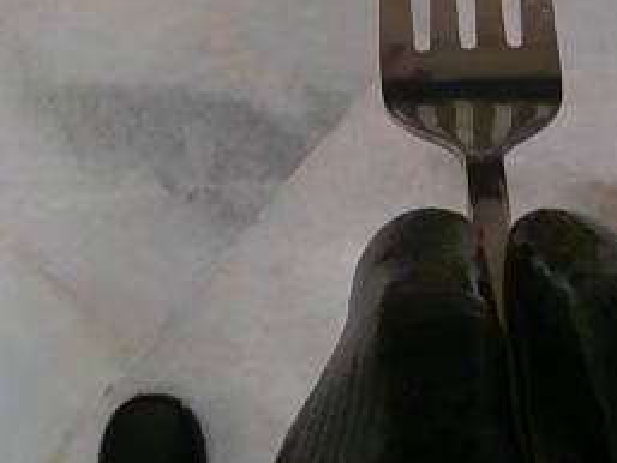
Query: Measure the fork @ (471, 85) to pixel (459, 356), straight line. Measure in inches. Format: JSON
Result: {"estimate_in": 2}
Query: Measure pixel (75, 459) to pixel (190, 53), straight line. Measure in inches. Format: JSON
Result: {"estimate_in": 11}
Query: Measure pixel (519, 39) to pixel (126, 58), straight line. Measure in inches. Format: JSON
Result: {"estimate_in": 23}
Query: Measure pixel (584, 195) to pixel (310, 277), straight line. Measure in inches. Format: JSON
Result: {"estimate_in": 8}
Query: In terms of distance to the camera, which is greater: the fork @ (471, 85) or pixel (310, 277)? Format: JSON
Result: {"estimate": "pixel (310, 277)"}
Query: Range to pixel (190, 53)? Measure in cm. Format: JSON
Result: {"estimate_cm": 68}
